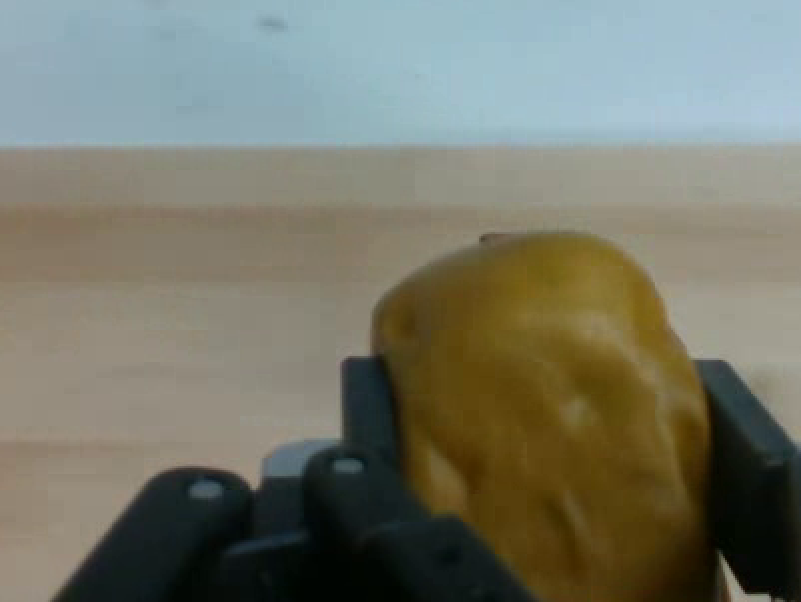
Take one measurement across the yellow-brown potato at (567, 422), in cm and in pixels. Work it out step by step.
Physical size ≈ 4.0 cm
Edges: (402, 434), (707, 412)
Size in pixels = √((707 − 402)² + (434 − 412)²) = 306 px
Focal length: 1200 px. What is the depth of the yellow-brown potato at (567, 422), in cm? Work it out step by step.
Depth = focal length × physical size ÷ size in pixels = 1200 × 4.0 ÷ 306 = 15.7 cm
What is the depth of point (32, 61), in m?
0.404
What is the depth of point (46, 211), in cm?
38.4
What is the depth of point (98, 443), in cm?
35.8
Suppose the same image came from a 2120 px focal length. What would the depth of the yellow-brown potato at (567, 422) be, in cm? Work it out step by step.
Depth = focal length × physical size ÷ size in pixels = 2120 × 4.0 ÷ 306 = 27.7 cm
